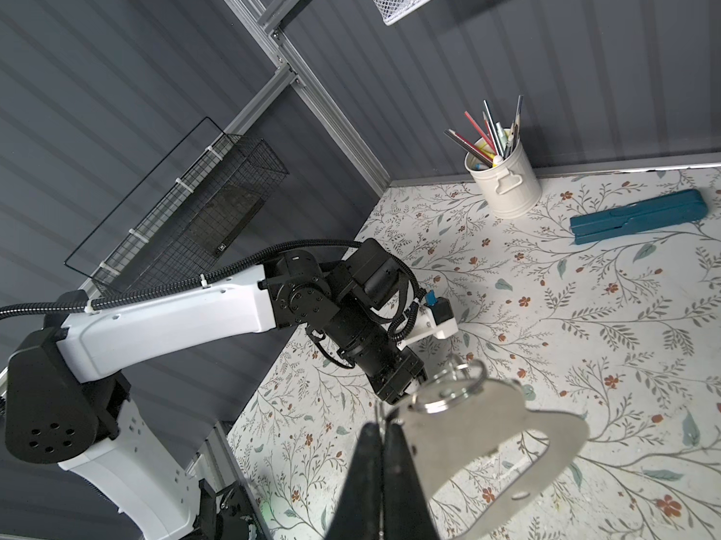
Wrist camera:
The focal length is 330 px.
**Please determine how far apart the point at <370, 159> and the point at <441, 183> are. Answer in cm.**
24.9

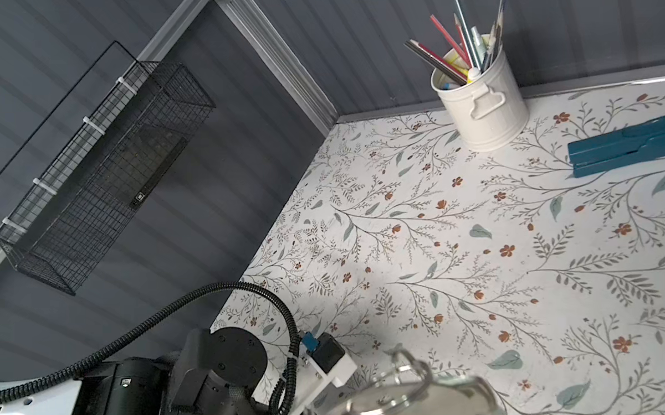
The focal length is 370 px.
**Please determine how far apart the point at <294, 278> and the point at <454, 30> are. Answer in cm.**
45.9

